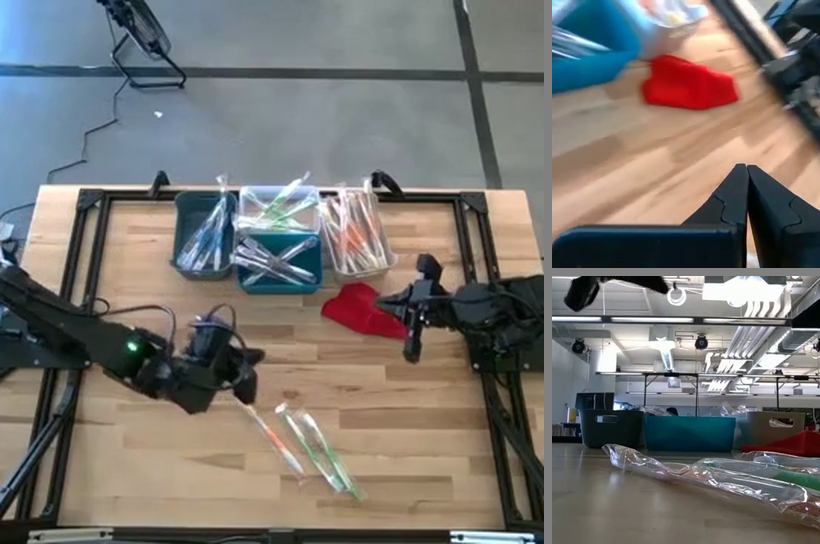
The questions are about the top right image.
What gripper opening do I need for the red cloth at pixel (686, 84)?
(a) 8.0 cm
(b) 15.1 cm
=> a
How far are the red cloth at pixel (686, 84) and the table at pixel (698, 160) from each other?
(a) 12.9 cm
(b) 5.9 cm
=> a
